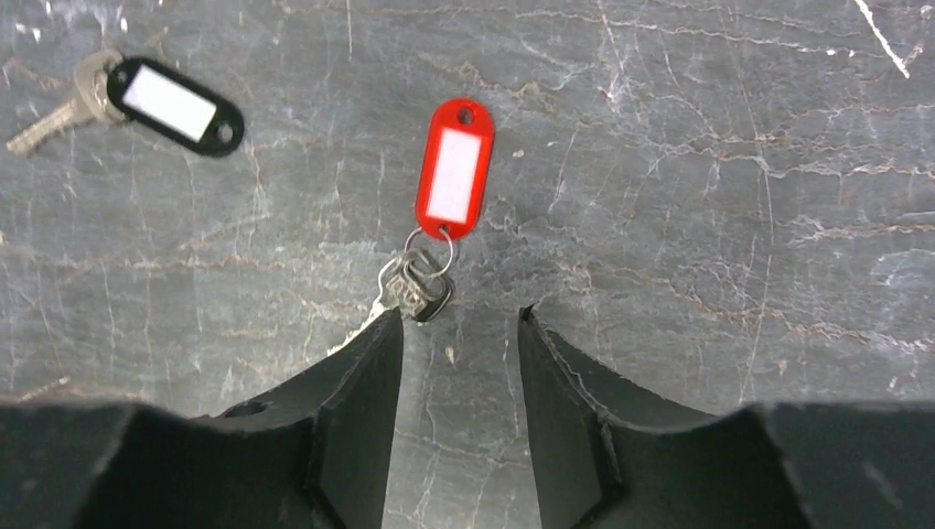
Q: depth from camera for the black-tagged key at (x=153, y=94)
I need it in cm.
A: 16.4
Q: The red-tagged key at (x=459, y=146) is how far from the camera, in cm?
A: 16.2
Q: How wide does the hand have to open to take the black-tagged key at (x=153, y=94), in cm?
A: 2.2
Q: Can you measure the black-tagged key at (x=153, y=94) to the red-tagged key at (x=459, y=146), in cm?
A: 10.8
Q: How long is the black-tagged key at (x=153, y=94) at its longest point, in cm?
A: 5.0
